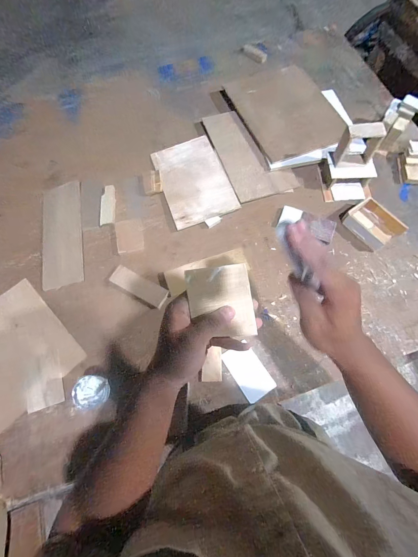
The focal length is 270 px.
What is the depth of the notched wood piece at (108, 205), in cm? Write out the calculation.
Opposite edges: (109, 185), (107, 224)
True size ≈ 11.6 cm
Size in the image = √((109 − 107)² + (224 − 185)²) = 39 px
Depth = focal length × true size / size in the image = 270 × 11.6 / 39 = 80.3 cm
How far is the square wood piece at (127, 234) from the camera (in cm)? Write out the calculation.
Opposite edges: (127, 219), (132, 252)
True size ≈ 9.6 cm
Size in the image = √((132 − 127)² + (252 − 219)²) = 33 px
Depth = focal length × true size / size in the image = 270 × 9.6 / 33 = 78.5 cm
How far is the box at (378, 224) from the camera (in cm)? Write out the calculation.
Opposite edges: (352, 206), (390, 240)
True size ≈ 14.5 cm
Size in the image = √((390 − 352)² + (240 − 206)²) = 51 px
Depth = focal length × true size / size in the image = 270 × 14.5 / 51 = 76.8 cm
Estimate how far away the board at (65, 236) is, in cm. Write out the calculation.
Opposite edges: (63, 185), (63, 286)
True size ≈ 29.1 cm
Size in the image = 286 − 185 = 101 px
Depth = focal length × true size / size in the image = 270 × 29.1 / 101 = 77.8 cm
